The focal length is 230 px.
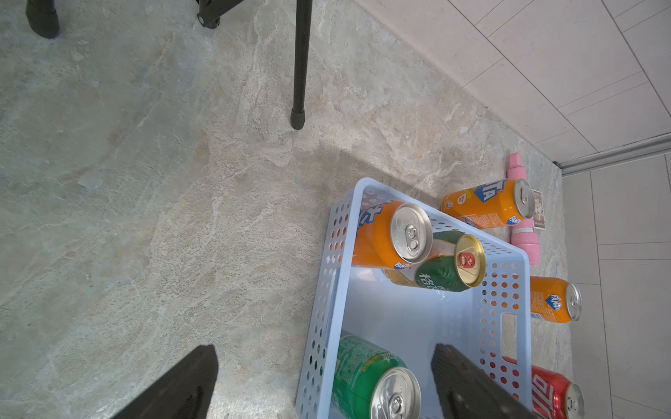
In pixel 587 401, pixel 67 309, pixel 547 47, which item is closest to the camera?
pixel 67 309

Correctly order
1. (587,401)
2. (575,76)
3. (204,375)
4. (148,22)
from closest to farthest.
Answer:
(204,375)
(148,22)
(575,76)
(587,401)

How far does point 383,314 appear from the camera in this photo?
0.328 m

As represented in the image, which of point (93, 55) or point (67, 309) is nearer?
point (67, 309)

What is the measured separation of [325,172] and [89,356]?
28.2 cm

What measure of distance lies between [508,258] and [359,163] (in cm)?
29.1

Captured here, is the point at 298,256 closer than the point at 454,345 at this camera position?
Yes

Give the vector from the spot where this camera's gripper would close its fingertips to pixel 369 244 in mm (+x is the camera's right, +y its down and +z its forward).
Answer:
(42, -28, 131)

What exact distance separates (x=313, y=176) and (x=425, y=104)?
0.919 feet

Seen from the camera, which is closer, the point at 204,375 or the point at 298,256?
the point at 204,375

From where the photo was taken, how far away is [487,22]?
15.75 inches

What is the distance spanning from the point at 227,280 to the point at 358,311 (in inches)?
6.61

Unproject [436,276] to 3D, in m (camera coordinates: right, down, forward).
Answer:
(0.121, 0.057, 0.256)

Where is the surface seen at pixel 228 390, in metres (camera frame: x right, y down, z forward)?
(-0.097, 0.159, 0.233)

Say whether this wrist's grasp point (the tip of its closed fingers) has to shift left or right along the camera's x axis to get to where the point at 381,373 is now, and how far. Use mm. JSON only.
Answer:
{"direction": "right", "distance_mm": 45}

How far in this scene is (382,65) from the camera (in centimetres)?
39.3

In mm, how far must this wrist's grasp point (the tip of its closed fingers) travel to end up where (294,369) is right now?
204

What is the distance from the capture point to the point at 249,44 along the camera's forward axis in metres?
0.289

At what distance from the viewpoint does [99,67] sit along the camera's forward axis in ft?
0.721

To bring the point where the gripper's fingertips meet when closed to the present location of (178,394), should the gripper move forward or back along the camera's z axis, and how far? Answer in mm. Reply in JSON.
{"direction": "back", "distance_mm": 26}

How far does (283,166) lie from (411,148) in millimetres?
234

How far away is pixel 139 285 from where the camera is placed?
21.2 cm

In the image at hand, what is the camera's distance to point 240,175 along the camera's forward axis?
26.5 centimetres

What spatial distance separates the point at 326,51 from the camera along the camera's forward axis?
342 millimetres

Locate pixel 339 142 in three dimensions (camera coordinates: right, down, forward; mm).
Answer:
(19, -103, 333)

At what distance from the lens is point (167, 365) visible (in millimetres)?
214

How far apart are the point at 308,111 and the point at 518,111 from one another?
21.43 inches
